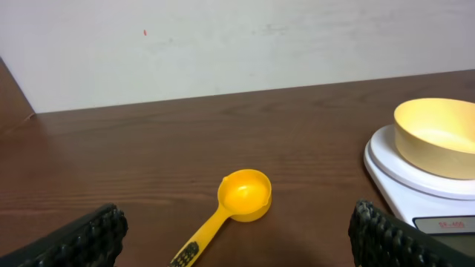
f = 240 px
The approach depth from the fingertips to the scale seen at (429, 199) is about 12 centimetres.
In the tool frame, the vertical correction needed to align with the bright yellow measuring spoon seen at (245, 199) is 13 centimetres down.
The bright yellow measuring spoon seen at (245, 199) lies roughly 21 centimetres from the fingertips.
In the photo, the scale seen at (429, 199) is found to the right of the gripper.
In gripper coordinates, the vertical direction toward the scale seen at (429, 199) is down.
